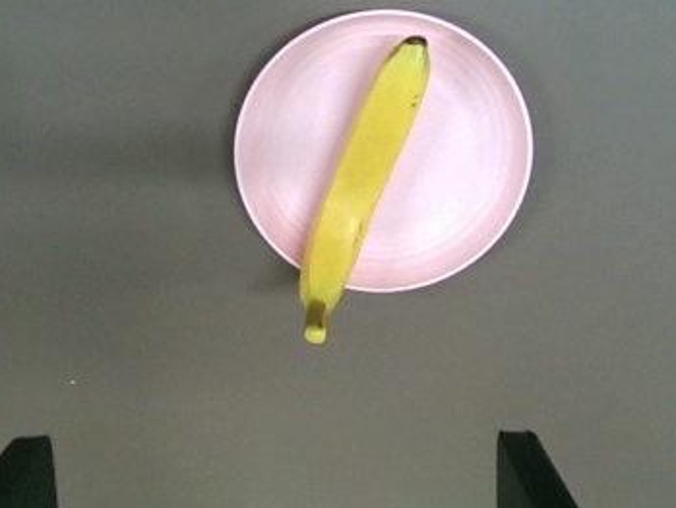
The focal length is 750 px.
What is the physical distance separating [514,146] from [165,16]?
24.7 cm

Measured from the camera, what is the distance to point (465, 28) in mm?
479

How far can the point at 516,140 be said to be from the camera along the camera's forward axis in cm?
49.7

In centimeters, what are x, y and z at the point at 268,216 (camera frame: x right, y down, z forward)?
(-4.9, -2.7, 52.7)

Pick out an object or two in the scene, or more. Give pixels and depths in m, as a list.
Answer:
- yellow banana [359, 181]: 0.492 m
- pale pink plate [467, 150]: 0.508 m

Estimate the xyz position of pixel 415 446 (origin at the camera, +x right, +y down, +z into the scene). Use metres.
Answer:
(0.062, 0.155, 0.629)

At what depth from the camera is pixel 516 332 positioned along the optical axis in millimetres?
580

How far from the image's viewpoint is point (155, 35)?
482mm

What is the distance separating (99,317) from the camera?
57.8 cm

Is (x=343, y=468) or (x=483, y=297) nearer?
(x=483, y=297)

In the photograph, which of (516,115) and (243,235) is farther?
(243,235)

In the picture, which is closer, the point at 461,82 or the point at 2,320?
the point at 461,82

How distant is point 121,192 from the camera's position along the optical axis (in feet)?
1.75

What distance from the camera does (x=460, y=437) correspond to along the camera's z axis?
2.048ft

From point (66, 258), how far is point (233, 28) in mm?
215

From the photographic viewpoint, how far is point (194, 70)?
493 mm

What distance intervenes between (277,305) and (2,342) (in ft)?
0.72

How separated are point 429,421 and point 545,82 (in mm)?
284
